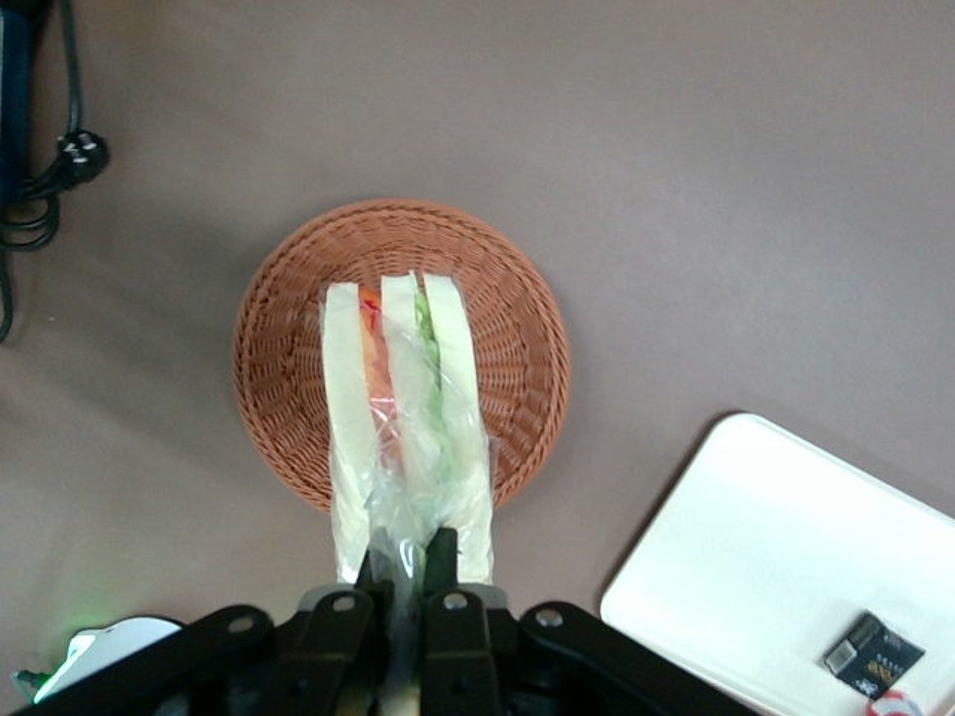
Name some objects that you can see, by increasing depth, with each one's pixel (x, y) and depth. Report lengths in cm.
brown wicker basket: [523, 360]; 52.8 cm
small black packet: [870, 658]; 56.6 cm
white plastic tray: [769, 546]; 57.0 cm

